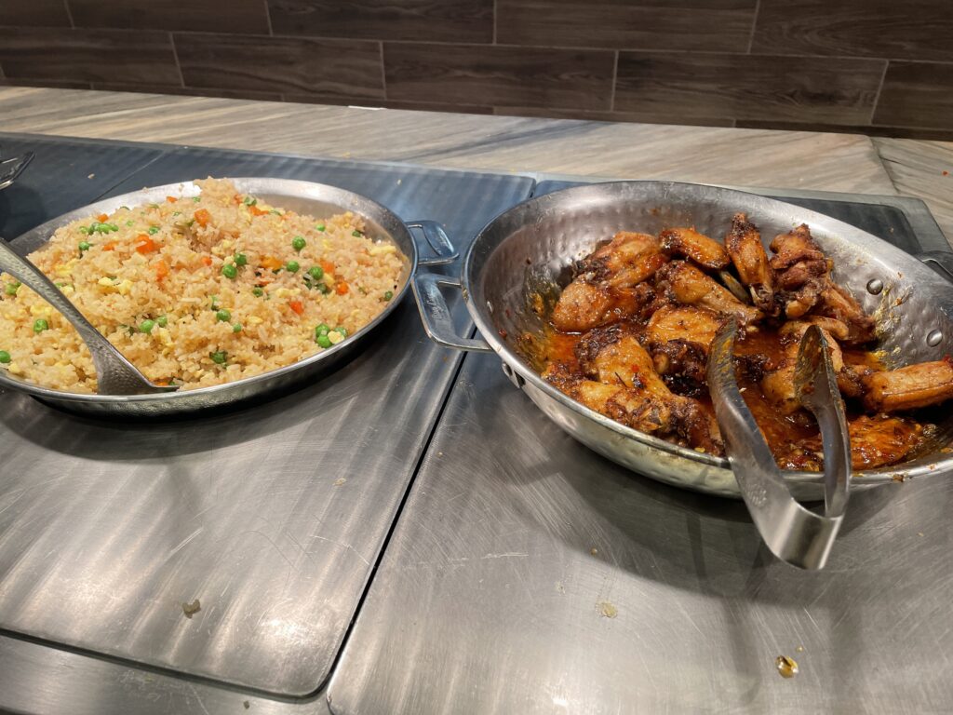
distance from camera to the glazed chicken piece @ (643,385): 0.633 m
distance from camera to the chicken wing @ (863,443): 0.592 m
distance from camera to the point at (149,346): 0.718 m
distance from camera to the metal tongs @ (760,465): 0.479 m
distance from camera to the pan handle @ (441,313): 0.678 m
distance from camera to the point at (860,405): 0.651 m
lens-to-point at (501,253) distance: 0.739 m
